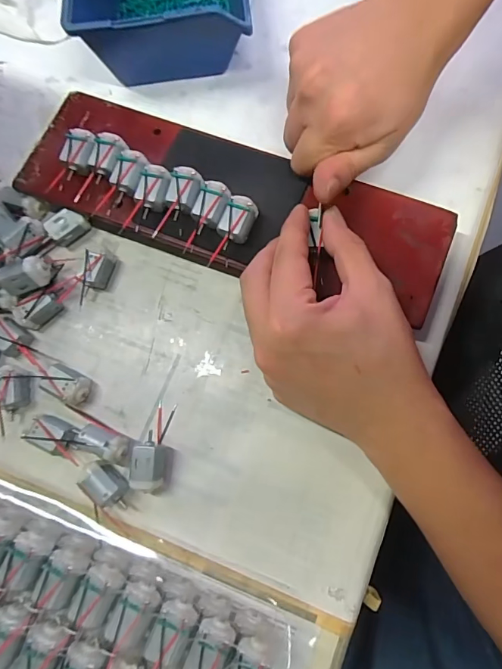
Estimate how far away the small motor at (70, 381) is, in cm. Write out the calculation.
Edge pixels: (44, 373), (90, 397)
Actual size ≈ 3.4 cm
Size in the image = √((90 - 44)² + (397 - 373)²) = 52 px
Focal length ≈ 430 px
Depth = focal length · actual size / size in the image = 430 · 3.4 / 52 = 28.1 cm
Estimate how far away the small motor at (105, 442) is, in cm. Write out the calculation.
Edge pixels: (77, 432), (128, 454)
Actual size ≈ 3.4 cm
Size in the image = √((128 - 77)² + (454 - 432)²) = 56 px
Depth = focal length · actual size / size in the image = 430 · 3.4 / 56 = 26.1 cm
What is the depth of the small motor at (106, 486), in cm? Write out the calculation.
Edge pixels: (87, 466), (122, 500)
Actual size ≈ 3.0 cm
Size in the image = √((122 - 87)² + (500 - 466)²) = 49 px
Depth = focal length · actual size / size in the image = 430 · 3.0 / 49 = 26.3 cm
